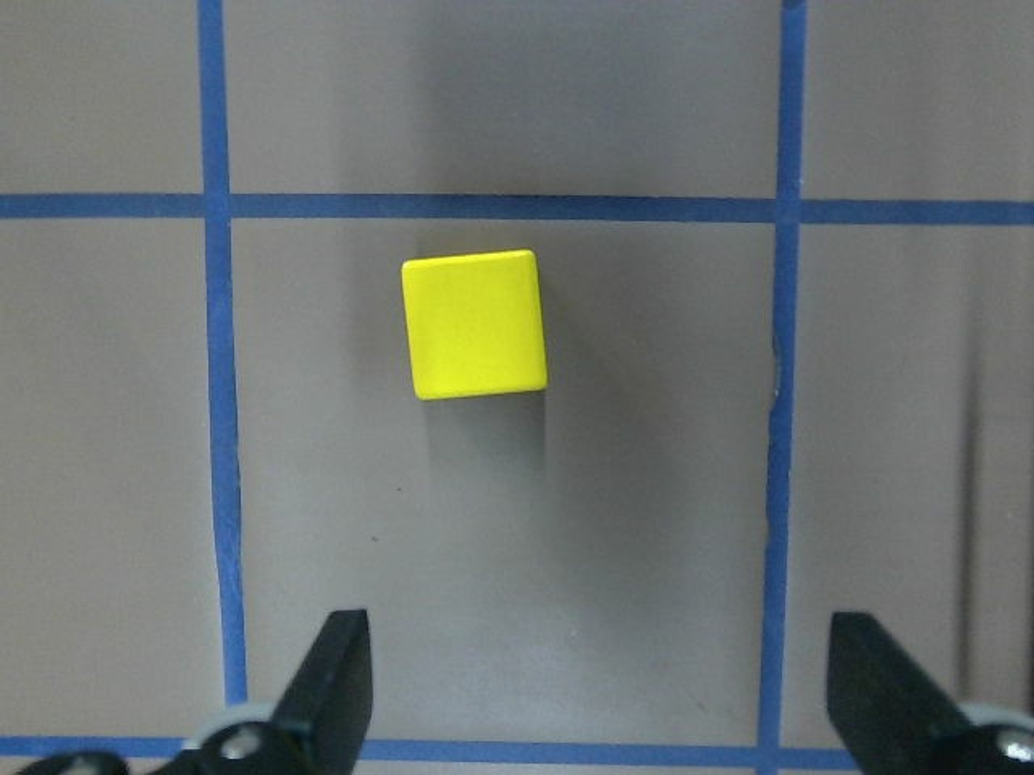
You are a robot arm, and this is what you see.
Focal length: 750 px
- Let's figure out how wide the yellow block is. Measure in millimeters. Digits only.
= 49
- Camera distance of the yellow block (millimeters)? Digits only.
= 266
